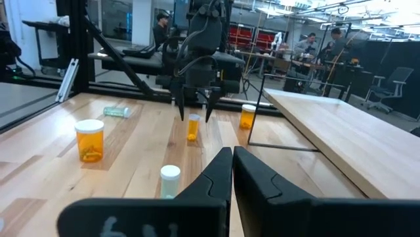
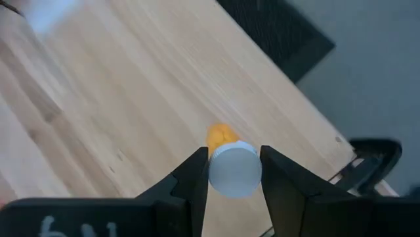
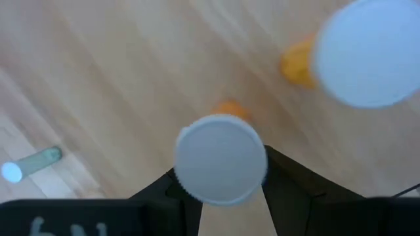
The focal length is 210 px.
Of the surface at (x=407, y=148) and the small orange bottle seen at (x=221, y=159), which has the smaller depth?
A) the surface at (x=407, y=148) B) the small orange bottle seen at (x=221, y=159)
B
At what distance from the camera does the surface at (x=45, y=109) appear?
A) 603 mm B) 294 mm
B
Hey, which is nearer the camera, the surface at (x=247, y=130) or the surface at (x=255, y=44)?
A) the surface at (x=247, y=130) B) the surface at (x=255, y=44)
A
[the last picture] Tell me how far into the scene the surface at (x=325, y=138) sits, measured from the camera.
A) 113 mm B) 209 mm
A
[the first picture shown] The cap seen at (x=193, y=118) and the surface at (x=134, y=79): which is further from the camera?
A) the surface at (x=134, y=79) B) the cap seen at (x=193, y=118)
A
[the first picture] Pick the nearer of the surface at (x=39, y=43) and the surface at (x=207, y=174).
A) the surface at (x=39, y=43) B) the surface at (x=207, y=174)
B
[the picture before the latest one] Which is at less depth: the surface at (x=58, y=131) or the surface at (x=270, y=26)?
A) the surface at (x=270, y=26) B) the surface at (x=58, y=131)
B
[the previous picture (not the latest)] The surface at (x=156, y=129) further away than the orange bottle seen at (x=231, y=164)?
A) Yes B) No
A
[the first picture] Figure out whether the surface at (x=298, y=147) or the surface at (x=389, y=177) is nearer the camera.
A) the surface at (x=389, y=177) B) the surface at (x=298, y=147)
A
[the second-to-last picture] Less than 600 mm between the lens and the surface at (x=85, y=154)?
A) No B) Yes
B
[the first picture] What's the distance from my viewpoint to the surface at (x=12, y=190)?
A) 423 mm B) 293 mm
B
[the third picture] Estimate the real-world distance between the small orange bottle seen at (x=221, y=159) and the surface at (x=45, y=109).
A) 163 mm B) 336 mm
B
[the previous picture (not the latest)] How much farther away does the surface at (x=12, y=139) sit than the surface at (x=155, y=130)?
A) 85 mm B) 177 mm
B
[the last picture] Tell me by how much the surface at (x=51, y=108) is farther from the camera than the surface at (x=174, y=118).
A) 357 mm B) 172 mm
B
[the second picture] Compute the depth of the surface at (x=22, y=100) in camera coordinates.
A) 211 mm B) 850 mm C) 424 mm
C
